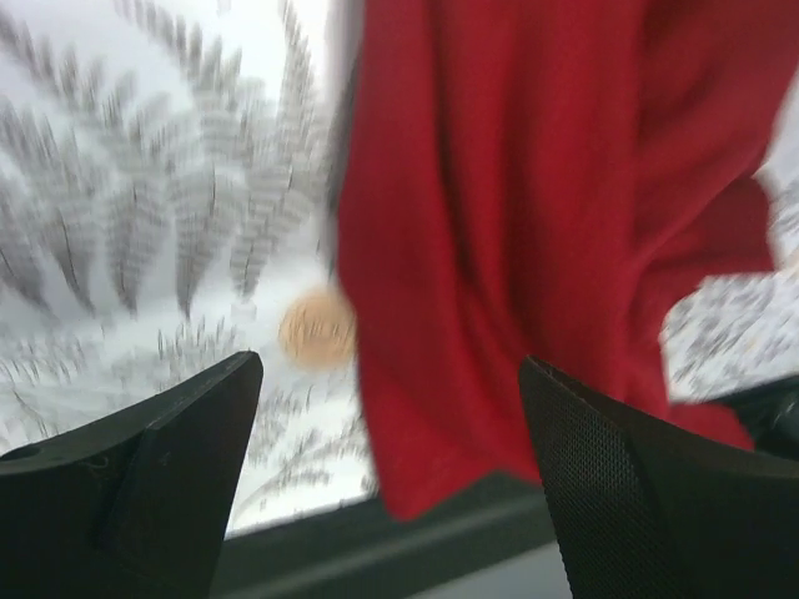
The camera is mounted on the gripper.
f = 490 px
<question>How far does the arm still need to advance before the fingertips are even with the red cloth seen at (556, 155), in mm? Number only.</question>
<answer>63</answer>
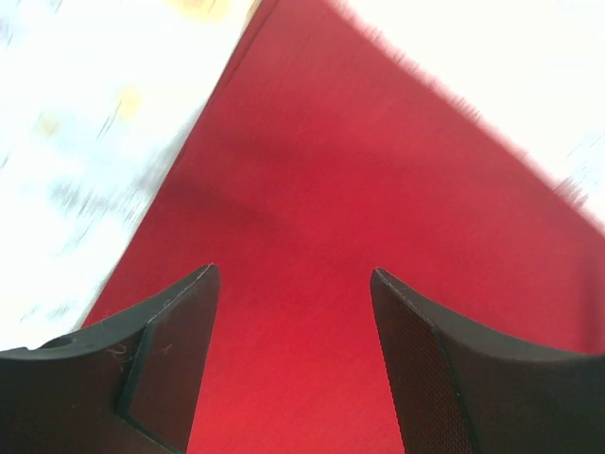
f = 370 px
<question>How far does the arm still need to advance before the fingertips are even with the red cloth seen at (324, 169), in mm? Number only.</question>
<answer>89</answer>
